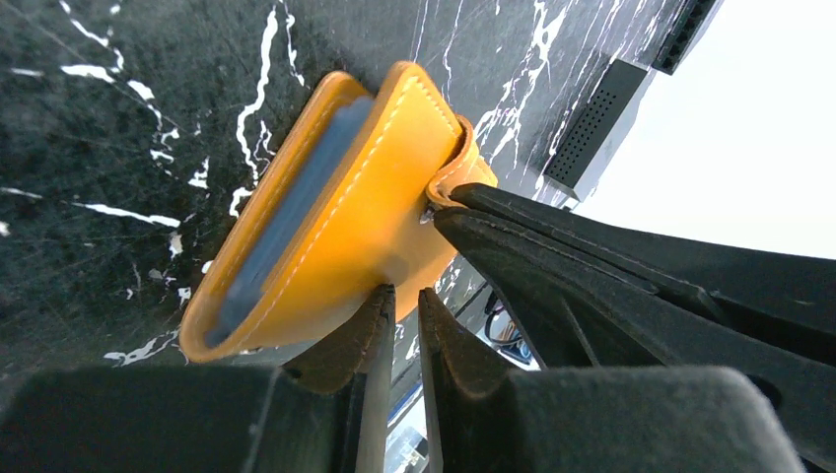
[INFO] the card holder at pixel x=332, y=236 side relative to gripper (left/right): Left.
